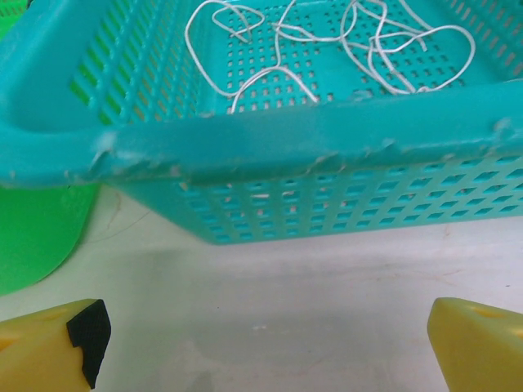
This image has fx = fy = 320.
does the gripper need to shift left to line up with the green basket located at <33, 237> Yes.
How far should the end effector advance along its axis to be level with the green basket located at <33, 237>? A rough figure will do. 46 mm.
